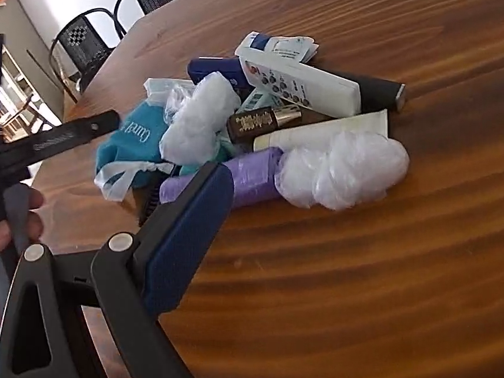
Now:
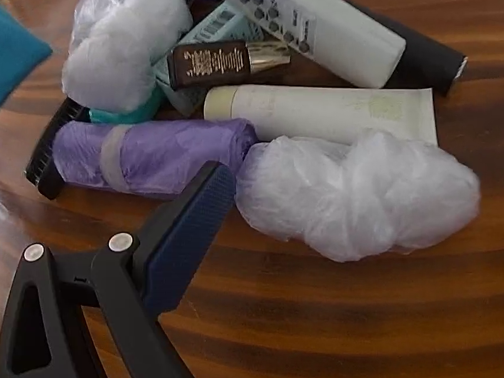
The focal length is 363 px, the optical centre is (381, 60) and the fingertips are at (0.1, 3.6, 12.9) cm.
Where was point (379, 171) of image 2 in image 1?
[343, 150]
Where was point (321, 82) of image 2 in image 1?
[319, 121]
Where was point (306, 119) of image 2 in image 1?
[309, 139]
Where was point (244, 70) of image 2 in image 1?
[273, 123]
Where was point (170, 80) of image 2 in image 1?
[230, 139]
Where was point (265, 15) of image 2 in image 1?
[279, 88]
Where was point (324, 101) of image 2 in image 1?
[319, 129]
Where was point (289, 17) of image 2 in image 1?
[292, 86]
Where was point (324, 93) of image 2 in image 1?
[319, 125]
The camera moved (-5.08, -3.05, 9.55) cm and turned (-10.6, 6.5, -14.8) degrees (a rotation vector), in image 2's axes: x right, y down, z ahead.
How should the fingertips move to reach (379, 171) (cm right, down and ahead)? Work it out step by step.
In image 1: (343, 150)
Lens distortion: small
Corrected for the turn = (343, 150) rotated by (10.6, -6.5, 14.8) degrees = (289, 65)
Disparity in y = 65 - 171 = -106 px
Pixels from centre = 65 - 60 = 5 px
Depth = (focal length * move down - pixels from centre * move ahead) / disparity = (363 * (-3.05) - 5 * 9.55) / (-106) = (-1107.15 - 47.75) / (-106) = -1154.9 / (-106) = 10.9 cm
Right of the camera = (x - centre x) * depth / focal length = (379 - 381) * 10.9 / 363 = -0.1 cm
Down from the camera = (y - centre y) * depth / focal length = (171 - 60) * 10.9 / 363 = 3.3 cm
From the fingertips = (right, down, depth) - fingertips = (-0.1, 3.3, 10.9) - (0.1, 3.6, 12.9) = (-0.2, -0.3, -2.0) cm
Between the fingers? yes
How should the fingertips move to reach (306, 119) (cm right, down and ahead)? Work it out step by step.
In image 1: (309, 139)
Lens distortion: small
Corrected for the turn = (309, 139) rotated by (10.6, -6.5, 14.8) degrees = (257, 46)
Disparity in y = 46 - 119 = -73 px
Pixels from centre = 46 - 60 = -14 px
Depth = (focal length * move down - pixels from centre * move ahead) / disparity = (363 * (-3.05) - (-14) * 9.55) / (-73) = (-1107.15 - (-133.7)) / (-73) = -973.45 / (-73) = 13.3 cm
Right of the camera = (x - centre x) * depth / focal length = (306 - 381) * 13.3 / 363 = -2.7 cm
Down from the camera = (y - centre y) * depth / focal length = (119 - 60) * 13.3 / 363 = 2.2 cm
From the fingertips = (right, down, depth) - fingertips = (-2.7, 2.2, 13.3) - (0.1, 3.6, 12.9) = (-2.8, -1.4, 0.4) cm
Between the fingers? maybe
